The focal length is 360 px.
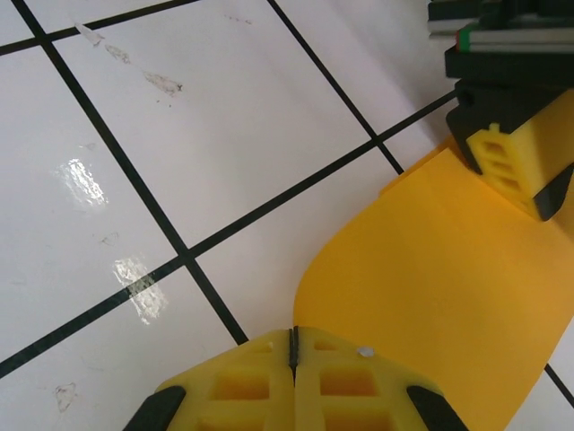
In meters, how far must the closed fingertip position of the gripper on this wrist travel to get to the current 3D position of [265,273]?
0.04

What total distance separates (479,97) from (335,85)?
6.6 cm

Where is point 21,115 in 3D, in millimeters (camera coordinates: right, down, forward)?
(-92, -36, 122)

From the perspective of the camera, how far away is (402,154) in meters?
0.17

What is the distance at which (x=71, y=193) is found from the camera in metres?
0.12

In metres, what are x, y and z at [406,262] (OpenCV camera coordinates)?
(0.048, 0.017, 0.140)

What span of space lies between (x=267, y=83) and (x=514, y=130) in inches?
3.85

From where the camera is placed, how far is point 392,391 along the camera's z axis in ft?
0.20

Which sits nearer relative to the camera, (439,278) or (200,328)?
(200,328)

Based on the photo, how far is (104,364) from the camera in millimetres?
106

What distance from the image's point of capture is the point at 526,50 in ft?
0.32

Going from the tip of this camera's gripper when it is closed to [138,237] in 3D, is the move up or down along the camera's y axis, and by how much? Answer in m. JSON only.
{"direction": "up", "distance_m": 0.028}

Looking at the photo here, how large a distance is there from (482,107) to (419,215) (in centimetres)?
4.7

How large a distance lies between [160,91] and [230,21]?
5.1 cm

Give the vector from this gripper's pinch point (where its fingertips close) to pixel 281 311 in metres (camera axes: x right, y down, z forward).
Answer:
(-0.004, -0.002, 0.034)

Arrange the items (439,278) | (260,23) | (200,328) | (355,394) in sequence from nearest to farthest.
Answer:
(355,394), (200,328), (439,278), (260,23)

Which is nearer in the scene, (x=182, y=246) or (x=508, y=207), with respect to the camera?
(x=182, y=246)

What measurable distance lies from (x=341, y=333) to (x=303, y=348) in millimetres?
53

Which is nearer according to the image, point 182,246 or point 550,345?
point 182,246

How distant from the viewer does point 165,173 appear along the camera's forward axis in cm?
13.0

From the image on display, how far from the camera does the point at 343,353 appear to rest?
7.5cm

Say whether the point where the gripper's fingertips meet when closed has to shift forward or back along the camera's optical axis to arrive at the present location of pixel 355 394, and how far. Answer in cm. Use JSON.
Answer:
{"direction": "back", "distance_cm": 2.1}

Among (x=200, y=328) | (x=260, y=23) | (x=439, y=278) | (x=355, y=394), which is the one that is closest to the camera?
(x=355, y=394)

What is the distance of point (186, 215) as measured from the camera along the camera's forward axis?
128 mm

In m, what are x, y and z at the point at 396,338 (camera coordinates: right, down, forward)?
(0.041, 0.044, 0.131)

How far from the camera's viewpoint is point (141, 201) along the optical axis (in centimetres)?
12.5

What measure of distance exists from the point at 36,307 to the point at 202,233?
5.5cm
